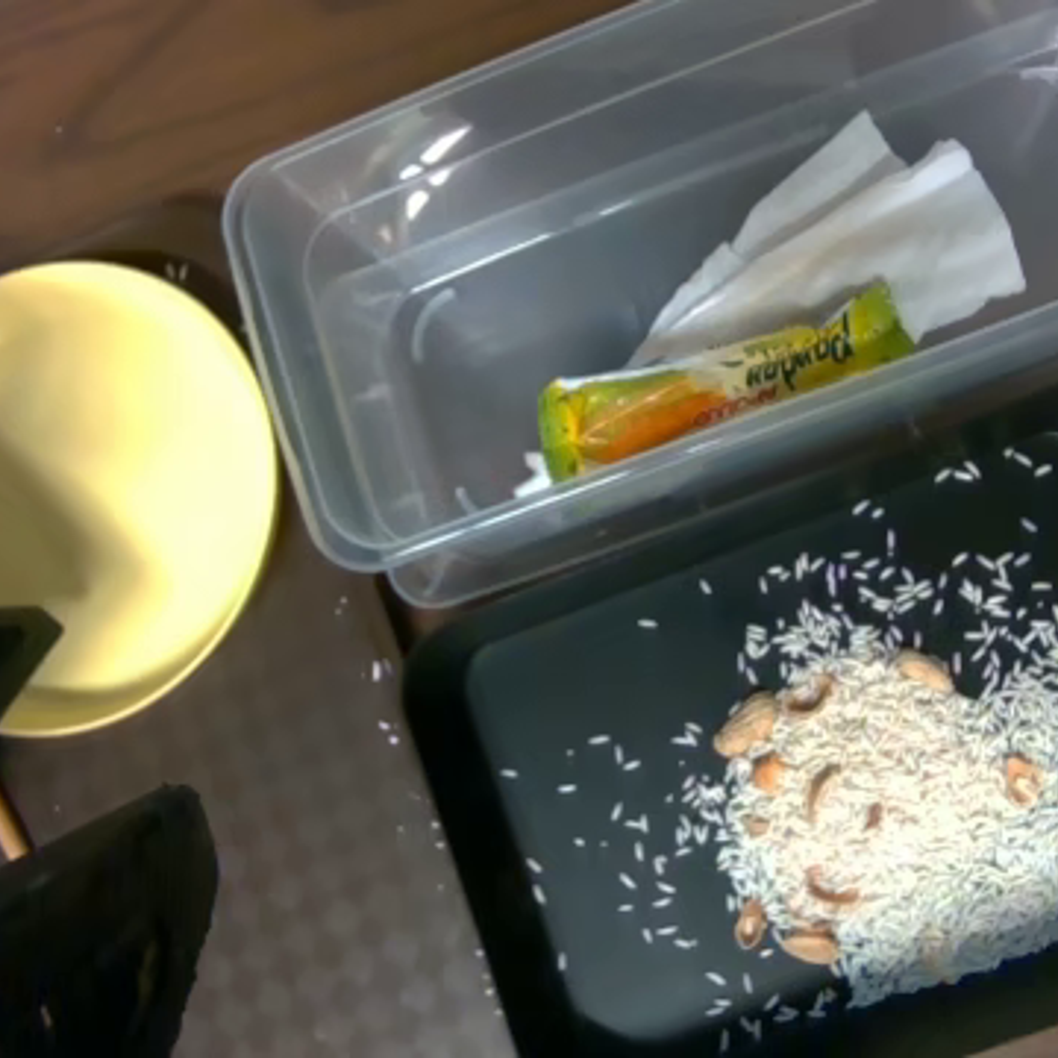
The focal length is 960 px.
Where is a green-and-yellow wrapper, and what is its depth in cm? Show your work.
Pixel: (615, 412)
Edge pixels: (541, 436), (898, 317)
Size in the image = sqrt((898 - 541)^2 + (436 - 317)^2) = 376 px
Physical size: about 13.2 cm
Depth = focal length * physical size / size in the image = 960 * 13.2 / 376 = 33.7 cm
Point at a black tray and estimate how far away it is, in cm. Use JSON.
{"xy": [545, 674], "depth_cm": 35.6}
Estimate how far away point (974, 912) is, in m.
0.329
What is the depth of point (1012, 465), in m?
0.348
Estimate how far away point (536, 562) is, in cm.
36.0
